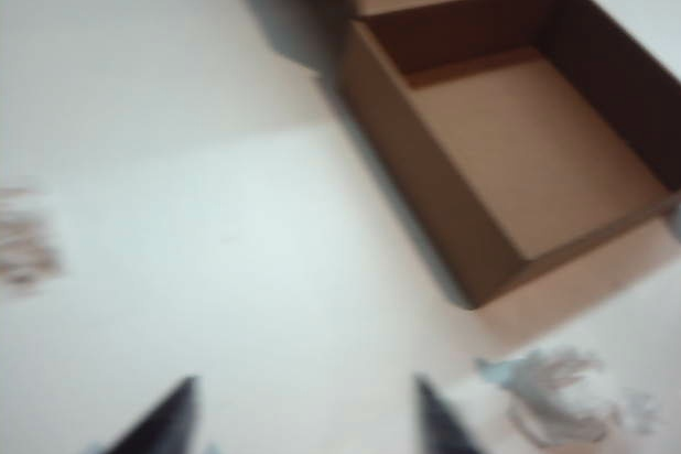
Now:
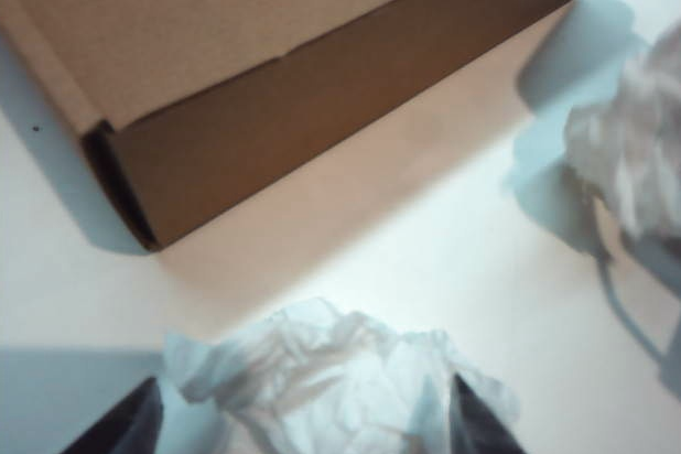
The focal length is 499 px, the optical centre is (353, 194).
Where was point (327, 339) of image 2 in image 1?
[584, 359]
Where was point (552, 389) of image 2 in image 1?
[668, 418]
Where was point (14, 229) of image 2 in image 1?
[416, 286]
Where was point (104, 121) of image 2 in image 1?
[531, 256]
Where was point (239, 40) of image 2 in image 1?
[503, 208]
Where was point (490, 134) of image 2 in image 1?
[633, 279]
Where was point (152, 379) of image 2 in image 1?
on the gripper
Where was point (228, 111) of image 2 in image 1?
[554, 255]
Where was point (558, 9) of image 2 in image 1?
[667, 212]
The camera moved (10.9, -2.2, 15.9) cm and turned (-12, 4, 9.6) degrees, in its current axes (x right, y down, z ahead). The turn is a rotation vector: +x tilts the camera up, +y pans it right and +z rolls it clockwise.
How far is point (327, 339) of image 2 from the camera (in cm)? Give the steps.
Same point in image 1: (584, 359)
Lens distortion: small
With the camera's turn undone = (584, 359) rotated by (12, -4, -9.6) degrees = (549, 212)
Disparity in x = 549 − 327 = 222 px
Pixels from centre = 549 − 353 = 196 px
Depth = (focal length × move right − pixels from centre × move ahead) ÷ disparity = (499 × 10.9 − 196 × 15.9) ÷ 222 = (5439.1 − 3116.4) ÷ 222 = 2322.7 ÷ 222 = 10.5 cm
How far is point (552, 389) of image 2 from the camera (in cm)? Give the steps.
Same point in image 1: (668, 418)
Lens distortion: small
With the camera's turn undone = (668, 418) rotated by (12, -4, -9.6) degrees = (627, 250)
Disparity in y = 250 − 389 = -139 px
Pixels from centre = 250 − 194 = 56 px
Depth = (focal length × move down − pixels from centre × move ahead) ÷ disparity = (499 × (-2.2) − 56 × 15.9) ÷ (-139) = (-1097.8 − 890.4) ÷ (-139) = -1988.2 ÷ (-139) = 14.3 cm
